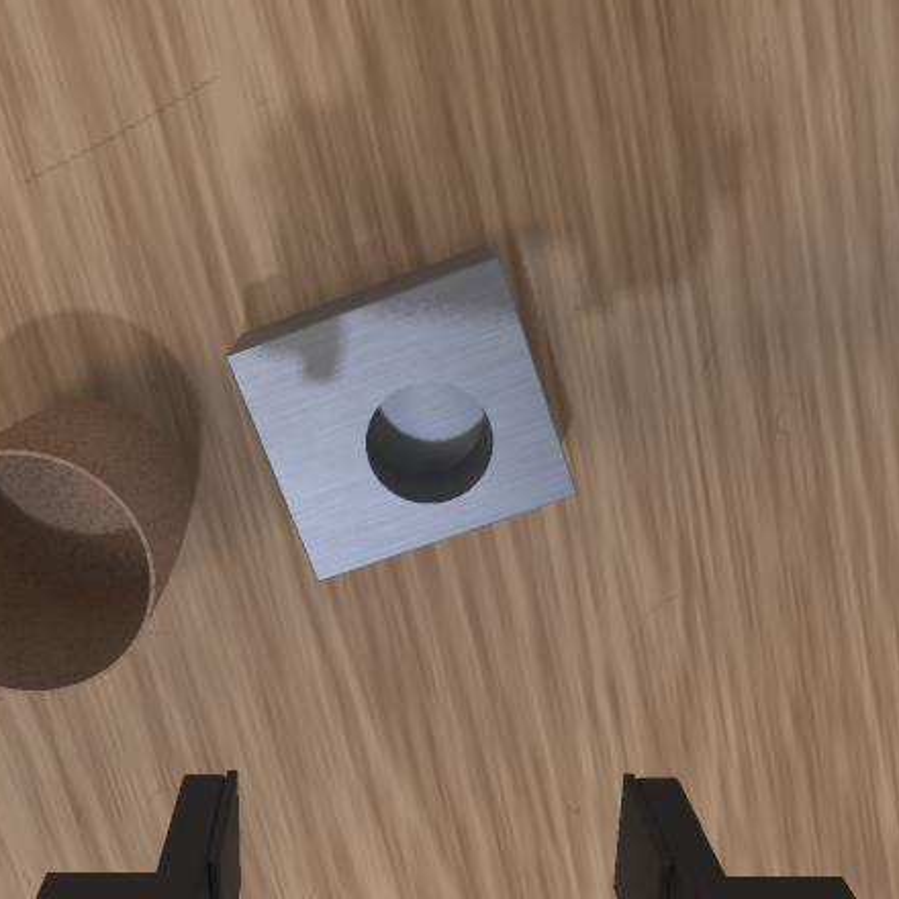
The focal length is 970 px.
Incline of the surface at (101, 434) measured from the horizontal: 88 degrees
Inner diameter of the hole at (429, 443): 0.032 meters
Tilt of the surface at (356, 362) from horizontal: 0 degrees
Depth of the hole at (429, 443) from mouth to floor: 0.025 meters
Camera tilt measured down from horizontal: 73 degrees
